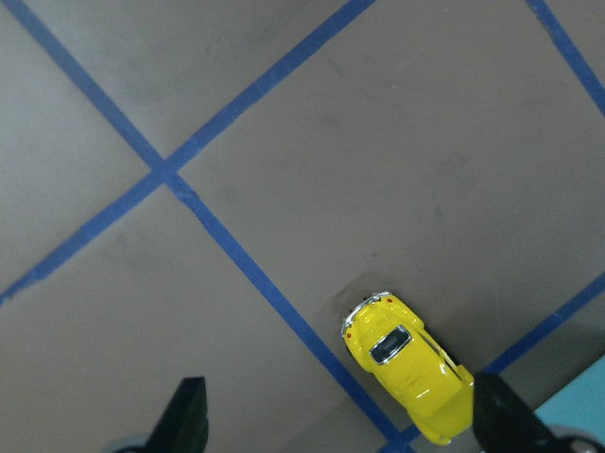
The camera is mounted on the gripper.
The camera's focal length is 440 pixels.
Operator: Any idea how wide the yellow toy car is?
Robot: 4 centimetres
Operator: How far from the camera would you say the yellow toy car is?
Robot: 26 centimetres
